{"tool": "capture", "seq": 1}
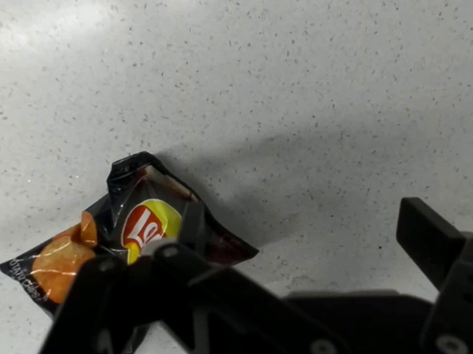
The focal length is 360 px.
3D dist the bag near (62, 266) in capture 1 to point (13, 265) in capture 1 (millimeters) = 37
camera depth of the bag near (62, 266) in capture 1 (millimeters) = 249
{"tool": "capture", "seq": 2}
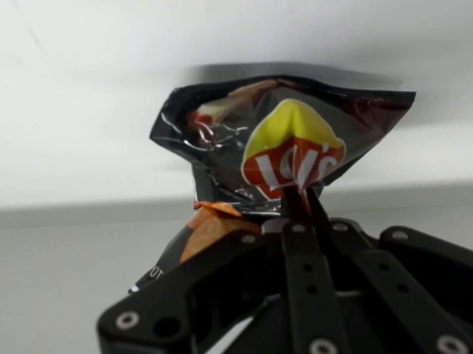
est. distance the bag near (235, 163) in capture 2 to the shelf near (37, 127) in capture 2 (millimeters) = 139
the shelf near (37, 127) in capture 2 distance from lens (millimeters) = 218
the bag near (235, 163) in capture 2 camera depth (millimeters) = 153
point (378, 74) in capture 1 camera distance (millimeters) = 296
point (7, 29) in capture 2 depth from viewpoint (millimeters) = 145
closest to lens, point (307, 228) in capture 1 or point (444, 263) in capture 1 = point (444, 263) in capture 1
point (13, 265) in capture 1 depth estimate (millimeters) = 253
